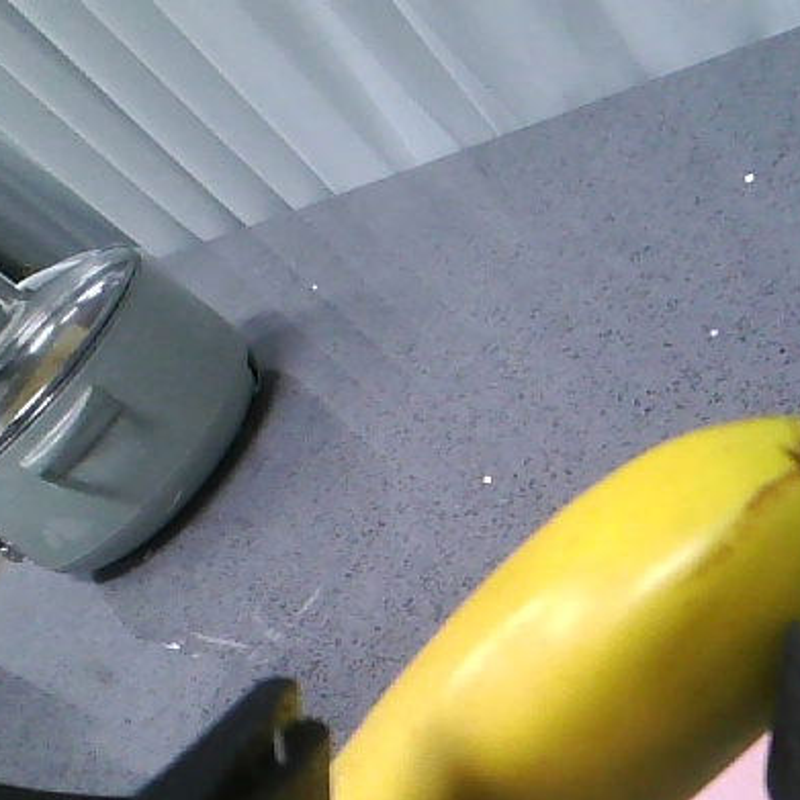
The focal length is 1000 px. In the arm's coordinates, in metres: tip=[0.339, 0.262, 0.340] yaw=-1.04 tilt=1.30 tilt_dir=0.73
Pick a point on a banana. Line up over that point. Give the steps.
Banana: at (592, 686)
Going straight down, the gripper lands at: (571, 761)
Offset right in the image ≈ 0.007 m
Offset up in the image ≈ 0.005 m
Image right, in the arm's axes = (cos(yaw), sin(yaw)) = (cos(-1.04), sin(-1.04)) = (0.506, -0.862)
Image up, in the arm's axes = (-sin(yaw), cos(yaw)) = (0.862, 0.506)
Move = offset right × image right + offset up × image up = 0.007 × (0.506, -0.862) + 0.005 × (0.862, 0.506) = (0.008, -0.004) m
Target = tip + move = (0.339, 0.262) + (0.008, -0.004) = (0.347, 0.258) m
Distance to move = √(0.008² + (-0.004)²) = 0.009 m
Already lined up (within 0.02 m)? 0.009 < 0.02, so yes
